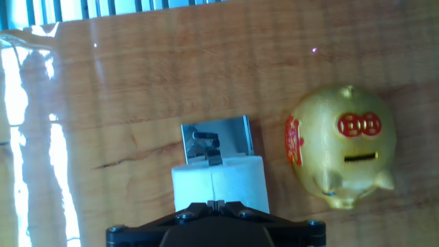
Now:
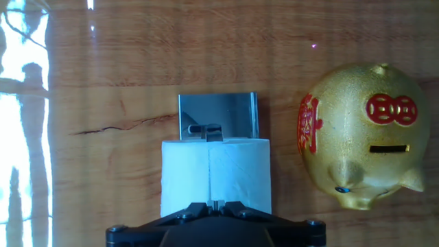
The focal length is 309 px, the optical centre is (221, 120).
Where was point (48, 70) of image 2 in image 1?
[66, 116]
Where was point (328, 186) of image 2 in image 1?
[316, 192]
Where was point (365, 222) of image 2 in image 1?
[355, 218]
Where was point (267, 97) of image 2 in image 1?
[257, 119]
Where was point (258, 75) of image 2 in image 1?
[248, 100]
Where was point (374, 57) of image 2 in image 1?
[347, 74]
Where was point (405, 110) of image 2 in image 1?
[370, 123]
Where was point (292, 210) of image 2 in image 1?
[290, 215]
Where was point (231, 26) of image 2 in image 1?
[220, 60]
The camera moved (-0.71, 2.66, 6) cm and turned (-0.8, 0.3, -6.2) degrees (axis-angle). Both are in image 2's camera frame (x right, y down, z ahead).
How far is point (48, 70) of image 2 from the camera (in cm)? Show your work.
In image 1: (66, 116)
Lens distortion: small
Without the rotation = (66, 116) rotated by (0.8, -0.3, 6.2) degrees = (65, 95)
Disparity in y = 95 − 70 = 25 px
Pixels from centre = 95 − 120 = -25 px
Depth = (focal length × move down − pixels from centre × move ahead) / disparity = (309 × 2.66 − (-25) × 6) / 25 = (821.94 − (-150)) / 25 = 971.94 / 25 = 38.9 cm
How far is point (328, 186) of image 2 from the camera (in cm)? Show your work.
In image 1: (316, 192)
Lens distortion: small
Without the rotation = (316, 192) rotated by (0.8, -0.3, 6.2) degrees = (306, 197)
Disparity in x = 306 − 328 = -22 px
Pixels from centre = 306 − 221 = 85 px
Depth = (focal length × move right − pixels from centre × move ahead) / disparity = (309 × (-0.71) − 85 × 6) / (-22) = (-219.39 − 510) / (-22) = -729.39 / (-22) = 33.2 cm
